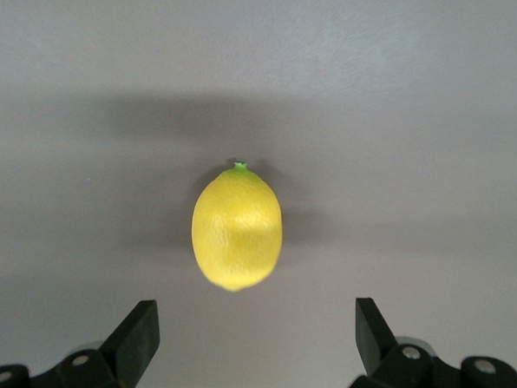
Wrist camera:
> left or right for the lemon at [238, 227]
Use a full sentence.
To line up with the lemon at [238, 227], the gripper must shift left.
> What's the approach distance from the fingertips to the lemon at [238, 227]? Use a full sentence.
Looking down the gripper's axis, the fingertips are behind the lemon at [238, 227] by 5.0 cm.
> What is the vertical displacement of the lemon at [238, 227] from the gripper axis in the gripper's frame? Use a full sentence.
The gripper's vertical error to the lemon at [238, 227], expressed in its own frame, is 2.5 cm up.
